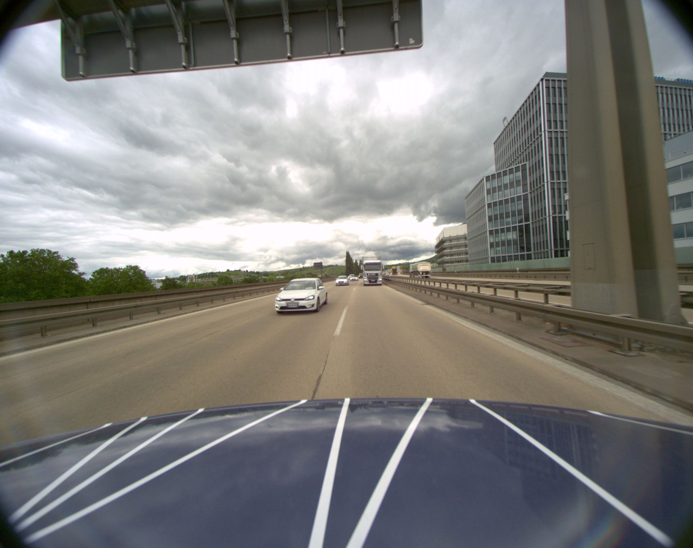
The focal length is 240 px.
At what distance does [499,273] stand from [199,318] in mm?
34517

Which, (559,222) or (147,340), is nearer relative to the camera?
(147,340)

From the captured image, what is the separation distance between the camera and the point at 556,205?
6057 centimetres

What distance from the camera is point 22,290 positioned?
5409 cm

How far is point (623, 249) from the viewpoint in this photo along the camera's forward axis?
410 cm

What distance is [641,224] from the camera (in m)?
4.26

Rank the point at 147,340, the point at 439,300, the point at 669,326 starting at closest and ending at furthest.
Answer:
the point at 669,326 → the point at 147,340 → the point at 439,300

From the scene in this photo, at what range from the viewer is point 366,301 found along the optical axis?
14.2 m

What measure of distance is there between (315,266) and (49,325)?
50.9m

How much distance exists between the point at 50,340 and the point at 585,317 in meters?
13.3

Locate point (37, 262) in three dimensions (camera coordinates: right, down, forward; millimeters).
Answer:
(-70031, -3198, 54887)

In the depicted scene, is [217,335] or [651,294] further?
[217,335]

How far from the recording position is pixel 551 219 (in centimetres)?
6017

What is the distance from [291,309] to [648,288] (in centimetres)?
920

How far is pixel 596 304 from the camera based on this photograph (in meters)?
4.46

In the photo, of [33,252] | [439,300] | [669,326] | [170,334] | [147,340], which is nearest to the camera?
[669,326]

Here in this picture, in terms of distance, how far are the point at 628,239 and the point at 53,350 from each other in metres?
12.7

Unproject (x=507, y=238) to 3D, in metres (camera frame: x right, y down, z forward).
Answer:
(47.95, -11.33, 72.88)

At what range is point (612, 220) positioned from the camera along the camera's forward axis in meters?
4.13

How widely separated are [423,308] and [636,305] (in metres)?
7.07

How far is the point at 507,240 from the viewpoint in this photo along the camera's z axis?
239ft

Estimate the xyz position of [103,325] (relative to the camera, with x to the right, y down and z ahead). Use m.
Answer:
(-9.33, 1.84, 9.29)

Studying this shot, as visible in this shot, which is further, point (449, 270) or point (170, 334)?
point (449, 270)
